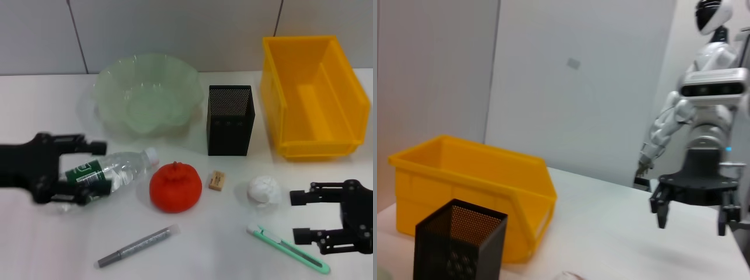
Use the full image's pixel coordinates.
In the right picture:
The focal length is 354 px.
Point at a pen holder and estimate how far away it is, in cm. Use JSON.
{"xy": [459, 241], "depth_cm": 35.2}
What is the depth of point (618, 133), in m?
0.882
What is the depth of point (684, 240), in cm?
65.3
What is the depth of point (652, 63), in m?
0.830
